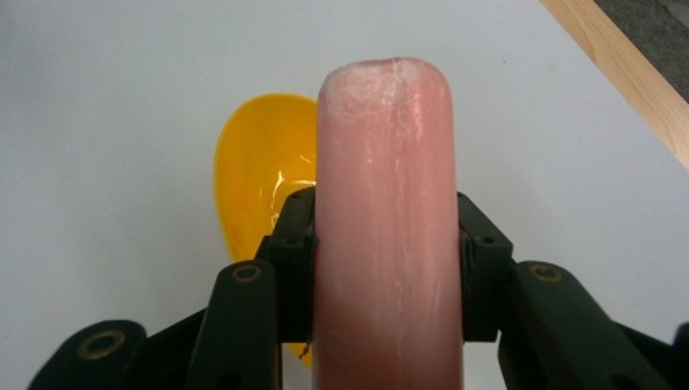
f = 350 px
Query: Distance of the surface at (582, 52) relative to the surface at (327, 56)?
Result: 6.7 in
Query: The yellow bowl at pixel (262, 181) — depth?
Result: 6.3 in
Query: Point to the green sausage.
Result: no green sausage in view
Query: Point to the sausage, then give the depth in inches.
Result: (385, 220), 2.8 in
Query: Could you tell me how far apart the surface at (377, 137) and the surface at (494, 210) really are?
Result: 5.9 in
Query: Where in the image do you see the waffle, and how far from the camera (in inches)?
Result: not found
